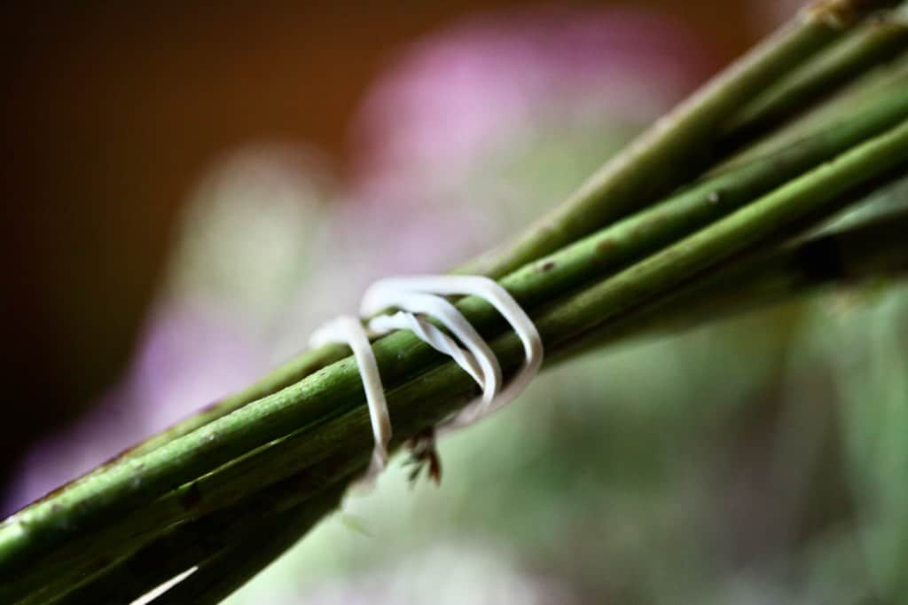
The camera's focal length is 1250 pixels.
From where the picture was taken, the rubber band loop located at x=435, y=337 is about 11.9 centimeters away.
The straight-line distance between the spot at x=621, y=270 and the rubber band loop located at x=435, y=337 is 2.1 centimeters.
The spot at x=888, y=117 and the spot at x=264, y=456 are 7.3 centimeters apart.
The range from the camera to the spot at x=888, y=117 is 13.2 centimeters.
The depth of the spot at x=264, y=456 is 11.4 centimeters.
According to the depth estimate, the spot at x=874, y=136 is 13.2 centimeters from the camera.
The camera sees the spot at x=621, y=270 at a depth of 12.5 centimeters.
